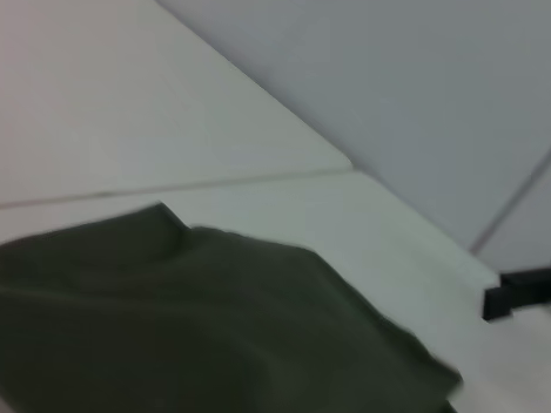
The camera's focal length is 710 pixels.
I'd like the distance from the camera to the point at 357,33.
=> Approx. 90 centimetres.
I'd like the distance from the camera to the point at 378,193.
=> Approx. 87 centimetres.
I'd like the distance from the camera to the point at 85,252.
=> Approx. 45 centimetres.
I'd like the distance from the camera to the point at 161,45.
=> Approx. 89 centimetres.
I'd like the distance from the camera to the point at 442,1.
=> Approx. 84 centimetres.
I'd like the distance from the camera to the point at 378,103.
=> Approx. 90 centimetres.
